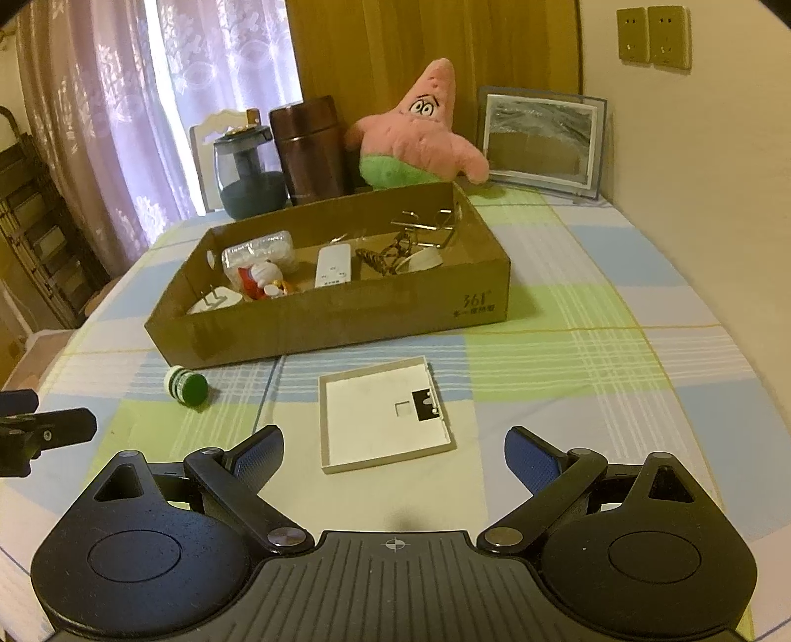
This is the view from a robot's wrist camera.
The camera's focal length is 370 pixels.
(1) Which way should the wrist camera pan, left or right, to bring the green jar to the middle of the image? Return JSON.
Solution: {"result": "left"}
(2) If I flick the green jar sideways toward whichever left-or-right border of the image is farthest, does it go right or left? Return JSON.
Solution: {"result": "right"}
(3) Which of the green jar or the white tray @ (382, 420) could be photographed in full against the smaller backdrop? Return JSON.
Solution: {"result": "the green jar"}
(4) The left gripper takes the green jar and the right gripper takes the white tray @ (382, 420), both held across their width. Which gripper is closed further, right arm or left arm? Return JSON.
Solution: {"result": "left arm"}
